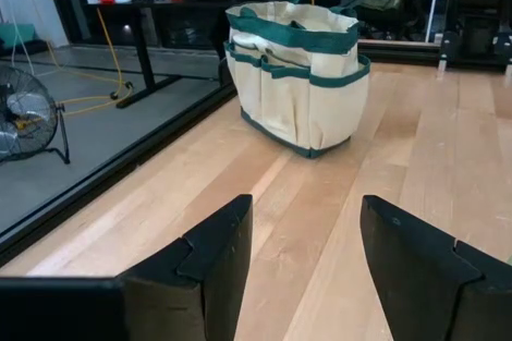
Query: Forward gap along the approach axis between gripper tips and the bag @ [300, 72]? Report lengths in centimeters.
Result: 26.4
